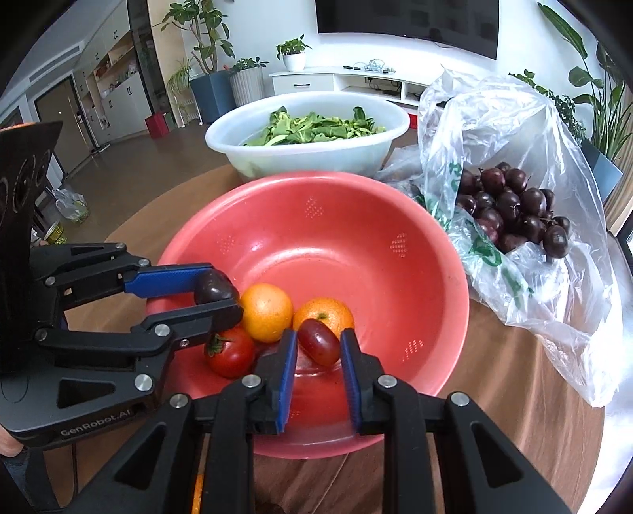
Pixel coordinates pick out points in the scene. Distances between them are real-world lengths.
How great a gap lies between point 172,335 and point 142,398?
1.31 inches

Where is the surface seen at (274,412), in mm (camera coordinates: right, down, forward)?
(-14, 45, 68)

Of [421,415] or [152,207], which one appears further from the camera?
[152,207]

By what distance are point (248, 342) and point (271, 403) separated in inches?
2.84

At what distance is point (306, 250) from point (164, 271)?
0.119 meters

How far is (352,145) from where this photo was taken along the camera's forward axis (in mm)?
173

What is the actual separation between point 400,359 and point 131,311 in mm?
239

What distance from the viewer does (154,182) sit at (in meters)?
1.357

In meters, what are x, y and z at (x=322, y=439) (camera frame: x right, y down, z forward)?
(0.002, 0.068, 0.083)

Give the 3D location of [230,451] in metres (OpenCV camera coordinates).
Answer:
(-0.022, 0.046, 0.047)

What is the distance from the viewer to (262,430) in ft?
0.213

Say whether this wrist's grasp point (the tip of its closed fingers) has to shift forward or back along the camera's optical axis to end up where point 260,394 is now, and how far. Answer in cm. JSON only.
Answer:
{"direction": "back", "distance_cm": 5.5}

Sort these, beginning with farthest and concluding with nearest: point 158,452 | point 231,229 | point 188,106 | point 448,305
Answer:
1. point 188,106
2. point 231,229
3. point 448,305
4. point 158,452

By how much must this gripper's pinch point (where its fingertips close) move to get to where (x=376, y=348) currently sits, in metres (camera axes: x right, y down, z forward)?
(0.038, 0.013, 0.023)

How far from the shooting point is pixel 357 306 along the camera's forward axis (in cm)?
17.6

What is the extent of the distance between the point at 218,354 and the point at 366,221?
0.472 feet

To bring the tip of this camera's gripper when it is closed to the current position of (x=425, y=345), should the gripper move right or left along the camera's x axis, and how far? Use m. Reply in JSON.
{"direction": "right", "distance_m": 0.055}

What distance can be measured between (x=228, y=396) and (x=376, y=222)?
0.518ft

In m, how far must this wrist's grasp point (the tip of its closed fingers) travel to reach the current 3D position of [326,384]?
0.032

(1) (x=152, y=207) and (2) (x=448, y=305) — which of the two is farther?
(1) (x=152, y=207)

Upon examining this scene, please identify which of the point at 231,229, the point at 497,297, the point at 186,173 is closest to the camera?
the point at 497,297

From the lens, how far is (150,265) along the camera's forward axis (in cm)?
12.0

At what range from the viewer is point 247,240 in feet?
0.637

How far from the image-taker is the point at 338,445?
0.080 metres

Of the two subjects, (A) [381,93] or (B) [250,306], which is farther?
(A) [381,93]

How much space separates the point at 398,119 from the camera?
22.6 cm

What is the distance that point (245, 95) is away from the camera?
5.203 feet
